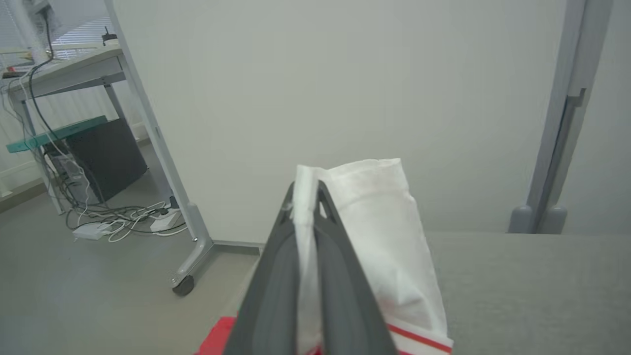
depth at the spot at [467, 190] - 56.3 cm
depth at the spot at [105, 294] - 82.4 cm
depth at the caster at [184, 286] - 78.5 cm
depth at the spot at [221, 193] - 77.4 cm
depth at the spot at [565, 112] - 45.5 cm
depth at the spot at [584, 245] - 29.0 cm
